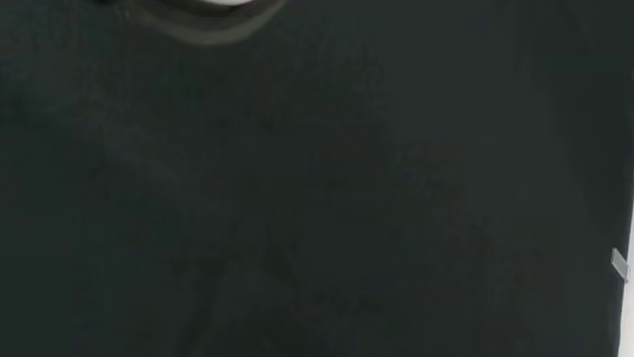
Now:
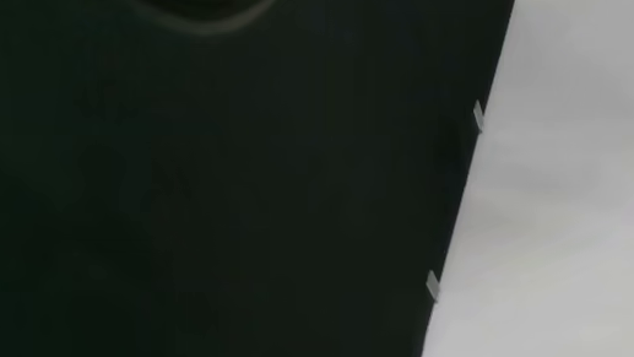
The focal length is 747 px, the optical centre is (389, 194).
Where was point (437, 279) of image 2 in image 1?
[623, 257]
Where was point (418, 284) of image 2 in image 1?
[603, 265]
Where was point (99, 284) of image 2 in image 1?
[269, 301]
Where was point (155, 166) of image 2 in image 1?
[303, 179]
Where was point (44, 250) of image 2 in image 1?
[211, 275]
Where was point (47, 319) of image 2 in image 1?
[224, 341]
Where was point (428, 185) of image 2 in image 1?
[596, 159]
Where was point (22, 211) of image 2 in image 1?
[184, 240]
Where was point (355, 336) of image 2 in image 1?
[541, 328]
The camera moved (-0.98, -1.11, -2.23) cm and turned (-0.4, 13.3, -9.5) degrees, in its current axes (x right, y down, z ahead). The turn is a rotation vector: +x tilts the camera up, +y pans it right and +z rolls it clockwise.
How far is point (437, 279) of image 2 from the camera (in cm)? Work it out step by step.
Match in image 1: (623, 257)
Lens distortion: small
Without the rotation = (623, 257) rotated by (0.4, -13.3, 9.5) degrees = (431, 271)
Disparity in y = 271 - 279 = -8 px, too small to triangulate
Depth by eye ≈ 85.2 cm
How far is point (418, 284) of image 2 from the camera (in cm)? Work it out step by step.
Match in image 1: (603, 265)
Lens distortion: small
Without the rotation = (603, 265) rotated by (0.4, -13.3, 9.5) degrees = (411, 276)
Disparity in y = 276 - 284 = -8 px, too small to triangulate
Depth by eye ≈ 80.2 cm
